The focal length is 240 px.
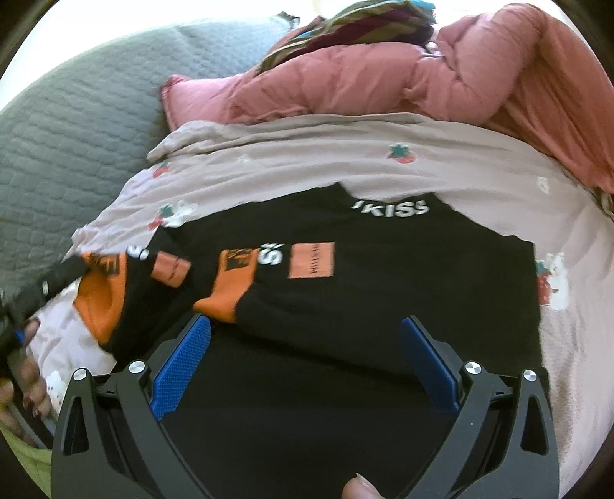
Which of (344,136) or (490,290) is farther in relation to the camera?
(344,136)

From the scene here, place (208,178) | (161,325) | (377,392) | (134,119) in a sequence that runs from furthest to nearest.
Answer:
(134,119)
(208,178)
(161,325)
(377,392)

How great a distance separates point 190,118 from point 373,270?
697 mm

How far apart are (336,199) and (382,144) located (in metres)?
0.182

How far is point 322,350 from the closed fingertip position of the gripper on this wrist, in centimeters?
4.7

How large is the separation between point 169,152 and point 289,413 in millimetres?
700

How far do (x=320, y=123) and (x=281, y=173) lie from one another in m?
0.184

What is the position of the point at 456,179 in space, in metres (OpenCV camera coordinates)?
(0.222, -0.107, 0.284)

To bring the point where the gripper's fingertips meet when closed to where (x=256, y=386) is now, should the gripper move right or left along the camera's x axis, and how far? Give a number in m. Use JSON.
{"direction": "left", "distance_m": 0.038}

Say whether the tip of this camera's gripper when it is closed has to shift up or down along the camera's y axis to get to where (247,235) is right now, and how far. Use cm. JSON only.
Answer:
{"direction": "up", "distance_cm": 5.8}

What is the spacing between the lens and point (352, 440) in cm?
11.4

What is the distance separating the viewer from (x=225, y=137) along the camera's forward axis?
0.535 m

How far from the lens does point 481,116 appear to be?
31.0 centimetres

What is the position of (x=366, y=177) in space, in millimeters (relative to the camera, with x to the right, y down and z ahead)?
(88, -108, 319)

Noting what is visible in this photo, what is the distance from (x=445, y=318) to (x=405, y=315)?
0.037m

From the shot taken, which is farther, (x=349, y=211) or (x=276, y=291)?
(x=349, y=211)

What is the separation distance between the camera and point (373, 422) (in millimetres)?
123

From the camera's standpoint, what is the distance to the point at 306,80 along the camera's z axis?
1.341 feet

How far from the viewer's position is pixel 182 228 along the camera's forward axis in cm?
31.9

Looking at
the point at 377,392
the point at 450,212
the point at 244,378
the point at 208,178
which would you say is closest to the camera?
the point at 377,392

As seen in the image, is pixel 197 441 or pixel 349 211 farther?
pixel 349 211

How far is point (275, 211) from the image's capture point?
0.298 meters

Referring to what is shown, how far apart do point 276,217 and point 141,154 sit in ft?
2.126

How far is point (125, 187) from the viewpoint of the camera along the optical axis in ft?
1.560

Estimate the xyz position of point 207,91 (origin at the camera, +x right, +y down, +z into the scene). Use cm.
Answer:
(-32.5, -53.5, 59.9)

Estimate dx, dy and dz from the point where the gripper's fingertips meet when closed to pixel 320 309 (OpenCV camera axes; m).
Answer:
(0.011, 0.009, 0.054)

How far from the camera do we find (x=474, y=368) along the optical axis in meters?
0.061
